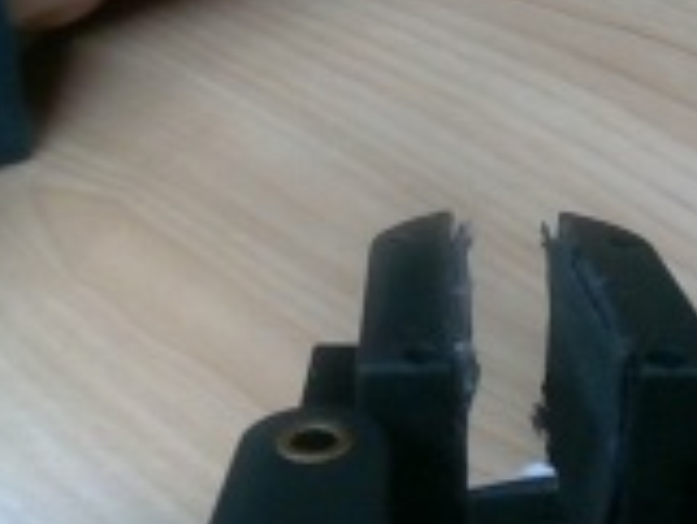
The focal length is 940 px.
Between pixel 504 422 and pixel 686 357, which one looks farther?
pixel 504 422

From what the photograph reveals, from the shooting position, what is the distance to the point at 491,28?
10.09 inches

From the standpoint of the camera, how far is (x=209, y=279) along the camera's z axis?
23.6 cm

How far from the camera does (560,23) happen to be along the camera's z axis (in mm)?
252

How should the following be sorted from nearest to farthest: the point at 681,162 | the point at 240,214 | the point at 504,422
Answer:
1. the point at 504,422
2. the point at 681,162
3. the point at 240,214

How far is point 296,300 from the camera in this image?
228 millimetres

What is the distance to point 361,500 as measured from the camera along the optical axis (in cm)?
6.8

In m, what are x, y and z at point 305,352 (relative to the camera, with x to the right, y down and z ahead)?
(-0.010, 0.021, 0.221)

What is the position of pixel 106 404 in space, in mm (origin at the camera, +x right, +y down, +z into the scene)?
(-56, 34, 225)

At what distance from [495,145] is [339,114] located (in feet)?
0.14

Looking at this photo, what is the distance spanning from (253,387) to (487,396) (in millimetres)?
54

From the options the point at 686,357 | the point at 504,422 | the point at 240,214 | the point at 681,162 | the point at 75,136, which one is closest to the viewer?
the point at 686,357

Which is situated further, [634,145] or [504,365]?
[634,145]

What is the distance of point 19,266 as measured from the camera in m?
0.25

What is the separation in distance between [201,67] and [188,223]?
52mm

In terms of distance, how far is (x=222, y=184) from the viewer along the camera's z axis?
0.819ft

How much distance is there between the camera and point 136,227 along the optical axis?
9.79 inches

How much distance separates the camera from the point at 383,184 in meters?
0.24

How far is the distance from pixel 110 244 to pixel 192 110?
4.5 centimetres

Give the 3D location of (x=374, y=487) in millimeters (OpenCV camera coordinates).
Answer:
(2, 16, 69)

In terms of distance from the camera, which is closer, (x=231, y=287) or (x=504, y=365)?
(x=504, y=365)

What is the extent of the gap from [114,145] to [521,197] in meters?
0.11

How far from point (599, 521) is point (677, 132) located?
0.551 feet
